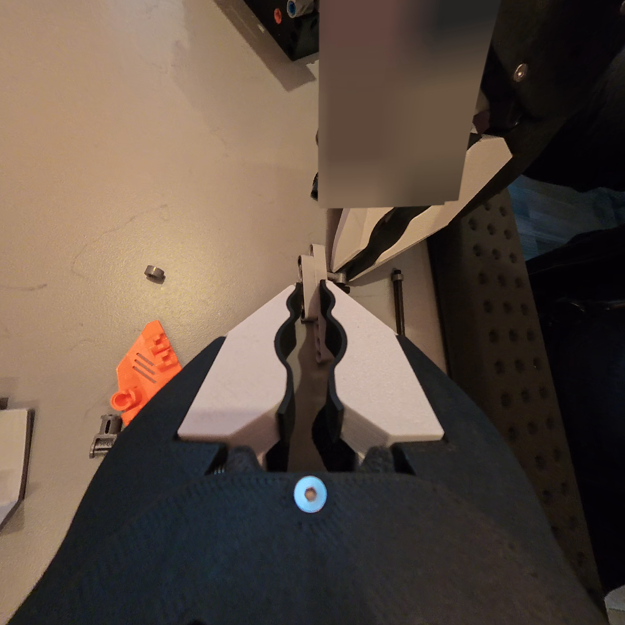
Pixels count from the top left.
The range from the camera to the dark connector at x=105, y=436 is 0.102 m.
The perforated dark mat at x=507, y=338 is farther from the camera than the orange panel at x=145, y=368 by 0.078 m.
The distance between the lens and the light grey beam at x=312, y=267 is 0.160 m.
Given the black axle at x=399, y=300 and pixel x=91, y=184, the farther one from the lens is the black axle at x=399, y=300.
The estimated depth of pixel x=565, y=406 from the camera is 0.252 m.
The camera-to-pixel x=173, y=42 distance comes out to 0.154 m.
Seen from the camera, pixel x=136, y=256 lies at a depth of 0.125 m.
